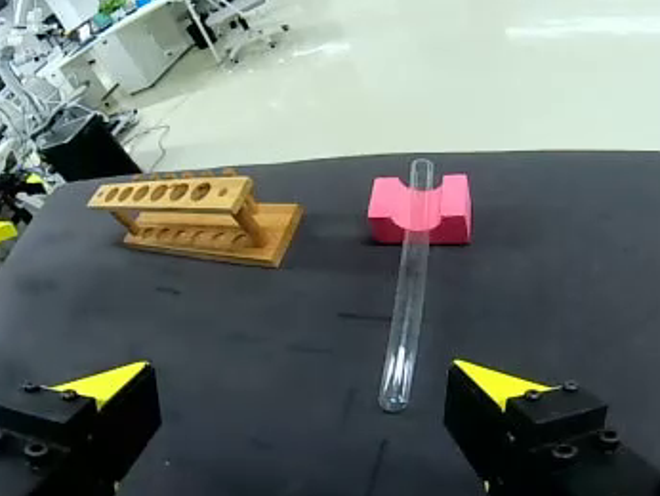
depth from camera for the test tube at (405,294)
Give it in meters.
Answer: 0.297 m
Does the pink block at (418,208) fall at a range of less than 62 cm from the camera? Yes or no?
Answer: Yes
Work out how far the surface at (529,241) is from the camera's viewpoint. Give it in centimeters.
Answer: 29.4 cm
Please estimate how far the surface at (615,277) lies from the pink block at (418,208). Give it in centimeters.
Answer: 17.0 cm
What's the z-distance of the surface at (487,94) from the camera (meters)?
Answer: 1.660 m
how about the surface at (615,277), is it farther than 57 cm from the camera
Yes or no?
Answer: No
